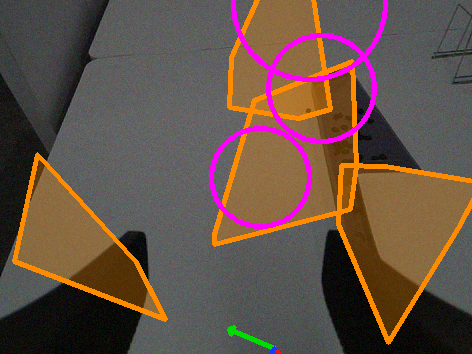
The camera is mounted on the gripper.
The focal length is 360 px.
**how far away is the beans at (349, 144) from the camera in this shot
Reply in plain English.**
Looks like 50.7cm.

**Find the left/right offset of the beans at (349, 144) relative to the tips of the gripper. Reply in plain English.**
I'd say 16.5cm right.

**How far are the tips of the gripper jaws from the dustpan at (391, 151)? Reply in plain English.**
43.4cm in a straight line.

